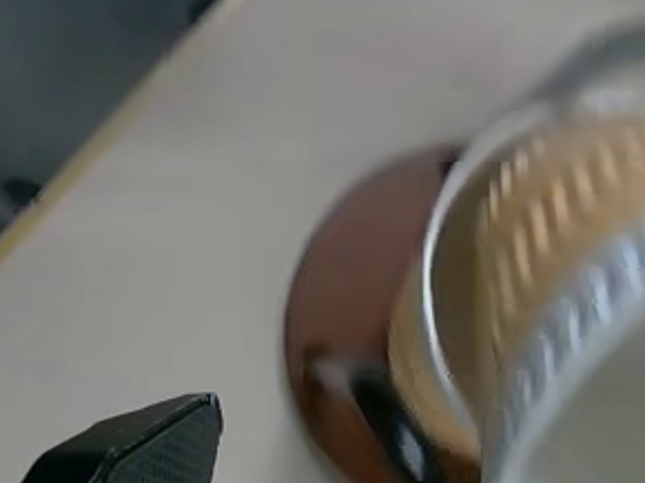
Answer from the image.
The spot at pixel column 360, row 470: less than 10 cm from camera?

No

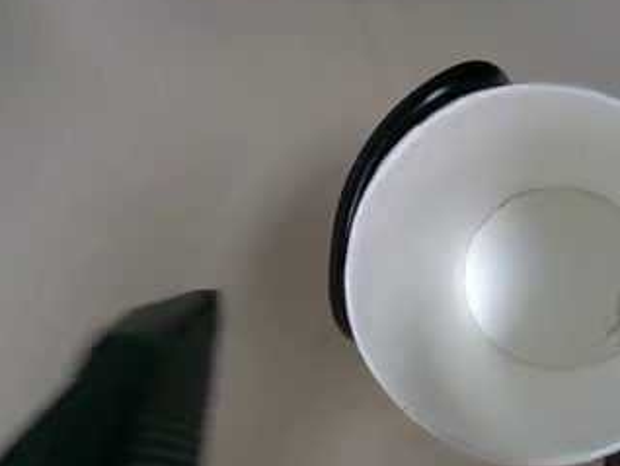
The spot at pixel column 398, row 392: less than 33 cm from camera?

Yes

